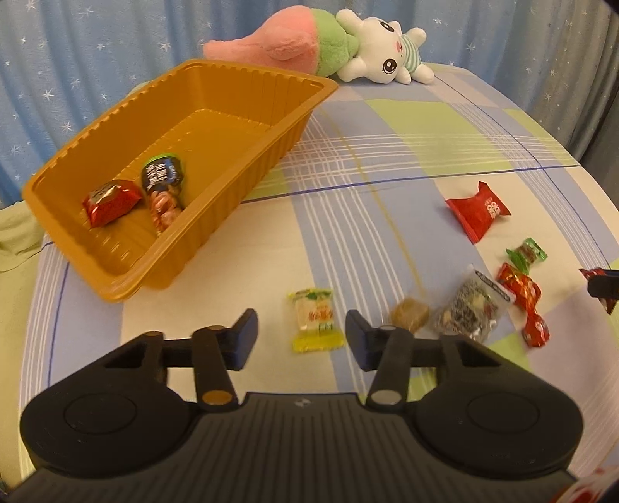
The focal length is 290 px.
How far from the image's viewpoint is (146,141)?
28.8 cm

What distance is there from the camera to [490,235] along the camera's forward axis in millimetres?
227

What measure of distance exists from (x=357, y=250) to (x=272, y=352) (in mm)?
99

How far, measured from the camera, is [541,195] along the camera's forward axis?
0.27m

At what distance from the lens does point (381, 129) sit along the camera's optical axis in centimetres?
32.2

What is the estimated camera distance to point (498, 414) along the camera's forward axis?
4.5 centimetres

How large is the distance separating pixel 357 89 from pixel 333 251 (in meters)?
0.31

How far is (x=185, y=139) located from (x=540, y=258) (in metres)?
0.39

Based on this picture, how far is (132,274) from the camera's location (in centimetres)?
13.1

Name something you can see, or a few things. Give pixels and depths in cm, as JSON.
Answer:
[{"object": "yellow-wrapped sweet", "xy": [315, 319], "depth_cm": 17.6}]

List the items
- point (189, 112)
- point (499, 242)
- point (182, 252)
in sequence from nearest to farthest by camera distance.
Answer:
point (182, 252)
point (499, 242)
point (189, 112)

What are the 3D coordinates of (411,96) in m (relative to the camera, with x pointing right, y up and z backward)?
(0.173, 0.236, -0.393)

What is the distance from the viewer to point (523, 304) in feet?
0.56

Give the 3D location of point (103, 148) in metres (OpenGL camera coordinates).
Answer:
(-0.214, 0.104, -0.244)

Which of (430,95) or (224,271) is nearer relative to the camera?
(224,271)

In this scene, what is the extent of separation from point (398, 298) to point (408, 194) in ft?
0.36

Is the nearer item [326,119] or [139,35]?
[326,119]

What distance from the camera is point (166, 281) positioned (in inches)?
7.47
